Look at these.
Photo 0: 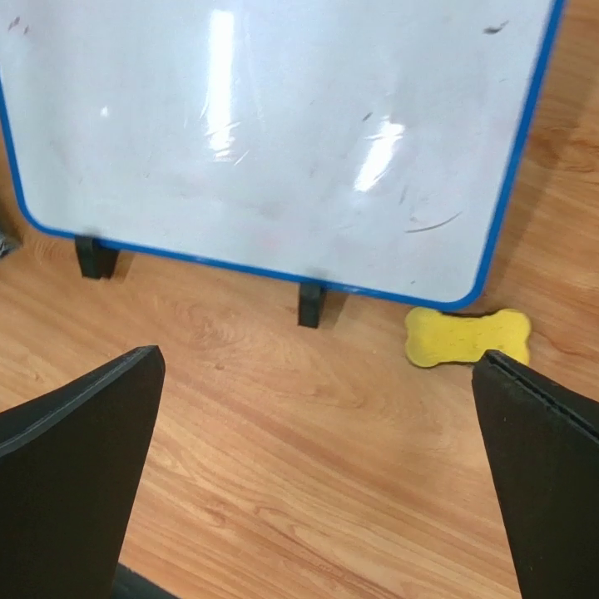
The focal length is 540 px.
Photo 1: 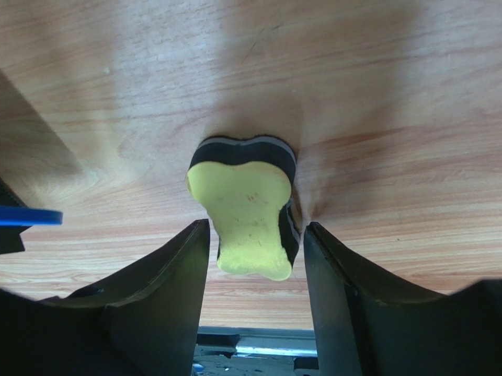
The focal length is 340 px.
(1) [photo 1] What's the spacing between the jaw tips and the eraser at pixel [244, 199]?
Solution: 0.032 metres
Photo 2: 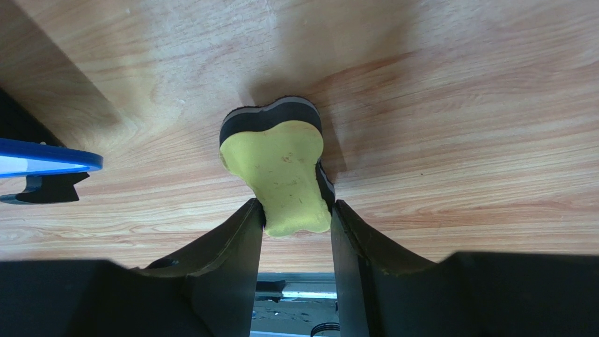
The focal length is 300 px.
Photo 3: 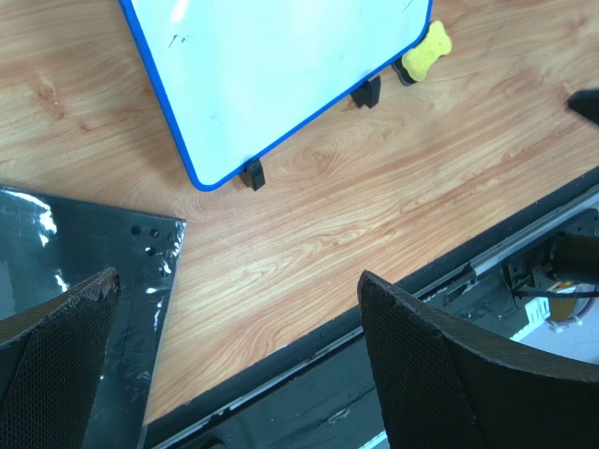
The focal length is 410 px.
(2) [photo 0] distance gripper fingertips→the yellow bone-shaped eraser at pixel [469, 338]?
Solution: 0.198 metres
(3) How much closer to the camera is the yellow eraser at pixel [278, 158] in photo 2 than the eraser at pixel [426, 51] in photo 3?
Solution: 0.308 metres
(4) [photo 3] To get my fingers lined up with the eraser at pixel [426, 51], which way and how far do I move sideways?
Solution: 0.194 metres right
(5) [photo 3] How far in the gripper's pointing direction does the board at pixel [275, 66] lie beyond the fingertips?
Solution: 0.203 metres
